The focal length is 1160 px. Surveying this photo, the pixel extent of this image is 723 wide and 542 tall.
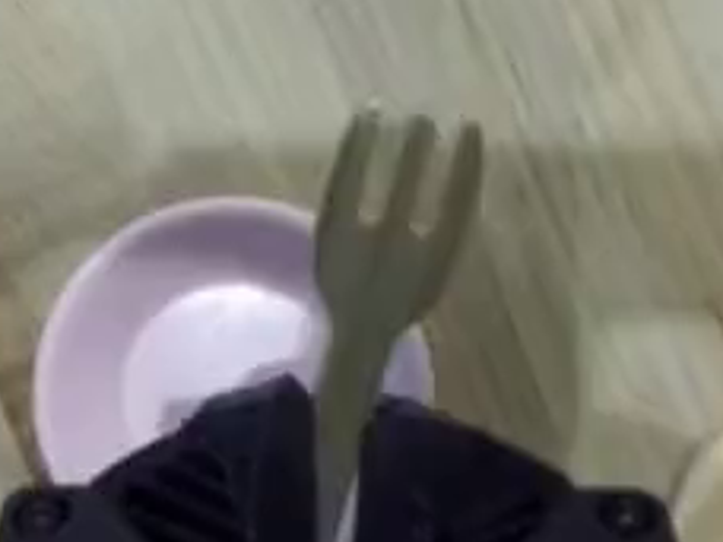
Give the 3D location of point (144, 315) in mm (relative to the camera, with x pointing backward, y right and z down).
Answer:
(-233, -44, 9)

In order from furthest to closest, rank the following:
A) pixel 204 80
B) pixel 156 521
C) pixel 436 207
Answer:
pixel 204 80 > pixel 436 207 > pixel 156 521

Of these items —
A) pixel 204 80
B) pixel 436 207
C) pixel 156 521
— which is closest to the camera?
pixel 156 521

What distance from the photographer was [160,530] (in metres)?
0.153

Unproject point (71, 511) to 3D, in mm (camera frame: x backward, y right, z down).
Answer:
(-149, -38, 32)

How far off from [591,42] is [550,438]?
8.2cm

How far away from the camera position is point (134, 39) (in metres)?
0.238

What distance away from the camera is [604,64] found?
0.788 ft

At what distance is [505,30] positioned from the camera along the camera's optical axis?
240mm

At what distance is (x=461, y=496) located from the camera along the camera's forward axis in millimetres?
156

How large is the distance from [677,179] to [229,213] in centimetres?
9.2

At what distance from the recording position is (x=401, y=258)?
20.4 centimetres

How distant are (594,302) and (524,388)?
0.074ft

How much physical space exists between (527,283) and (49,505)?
121 millimetres

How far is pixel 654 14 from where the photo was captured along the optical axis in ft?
0.789

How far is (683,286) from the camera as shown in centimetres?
24.1

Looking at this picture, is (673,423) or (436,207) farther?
(673,423)

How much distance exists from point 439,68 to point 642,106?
4.2 cm

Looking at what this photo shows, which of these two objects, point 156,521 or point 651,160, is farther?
point 651,160

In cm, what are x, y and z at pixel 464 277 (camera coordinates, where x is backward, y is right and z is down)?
(-24.0, 2.1, 0.1)

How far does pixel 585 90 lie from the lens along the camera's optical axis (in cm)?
24.0

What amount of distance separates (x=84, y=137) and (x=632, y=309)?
4.65 inches

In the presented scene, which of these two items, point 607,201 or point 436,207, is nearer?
point 436,207
